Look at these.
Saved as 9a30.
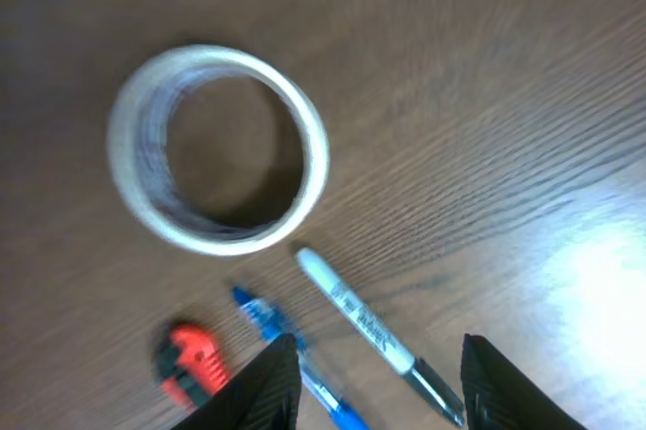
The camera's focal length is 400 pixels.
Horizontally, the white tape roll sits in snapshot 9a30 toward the left.
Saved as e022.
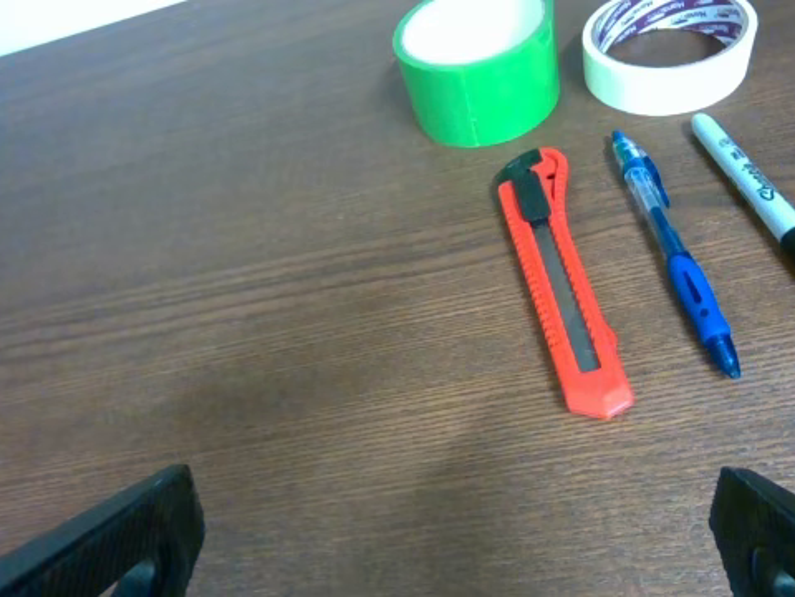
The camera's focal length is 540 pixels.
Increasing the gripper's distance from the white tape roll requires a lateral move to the left.
